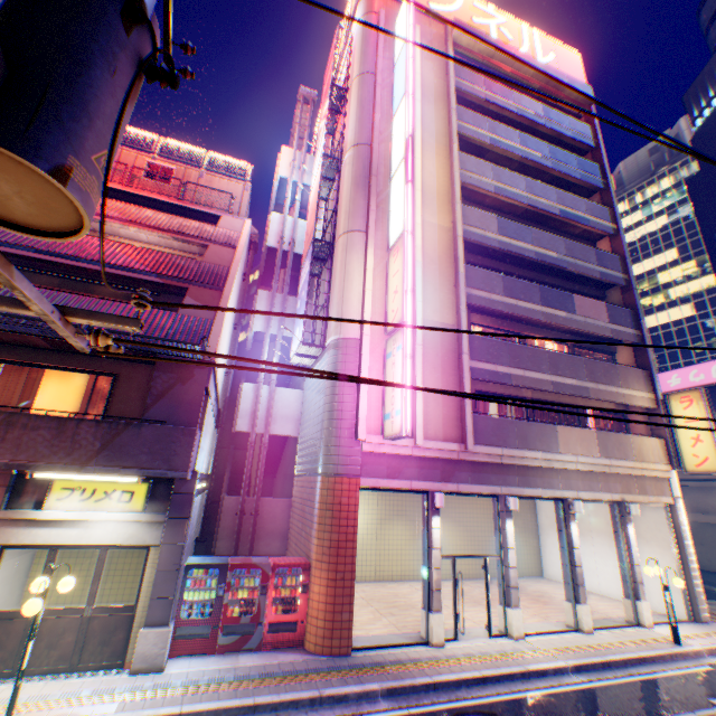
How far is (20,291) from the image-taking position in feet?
6.99

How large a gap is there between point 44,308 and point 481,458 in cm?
1262

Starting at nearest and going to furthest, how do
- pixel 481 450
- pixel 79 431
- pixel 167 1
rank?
pixel 167 1
pixel 79 431
pixel 481 450

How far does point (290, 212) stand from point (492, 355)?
1825 cm

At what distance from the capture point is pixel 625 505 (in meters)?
14.2

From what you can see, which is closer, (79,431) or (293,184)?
(79,431)

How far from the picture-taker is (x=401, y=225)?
12.7m

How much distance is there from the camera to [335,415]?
11562 millimetres

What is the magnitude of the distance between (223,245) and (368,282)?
701 cm

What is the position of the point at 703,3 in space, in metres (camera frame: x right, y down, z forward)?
(60.98, -62.56, 63.25)

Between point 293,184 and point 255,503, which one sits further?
point 293,184

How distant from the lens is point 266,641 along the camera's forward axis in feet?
31.2

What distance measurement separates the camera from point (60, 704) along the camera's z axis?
686 centimetres

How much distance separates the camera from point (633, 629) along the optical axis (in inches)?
496

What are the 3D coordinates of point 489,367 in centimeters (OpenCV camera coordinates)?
(505, 37, 1376)

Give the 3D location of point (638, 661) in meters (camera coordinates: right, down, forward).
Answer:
(8.15, 8.83, 10.41)

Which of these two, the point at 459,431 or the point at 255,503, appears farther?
the point at 255,503

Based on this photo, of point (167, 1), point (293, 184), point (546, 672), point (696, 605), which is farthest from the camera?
point (293, 184)

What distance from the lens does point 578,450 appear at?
45.9 feet

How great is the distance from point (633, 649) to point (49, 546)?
53.8 feet

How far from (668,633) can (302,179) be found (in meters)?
24.6

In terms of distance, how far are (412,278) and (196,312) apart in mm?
7000

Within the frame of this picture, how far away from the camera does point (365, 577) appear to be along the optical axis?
1719cm
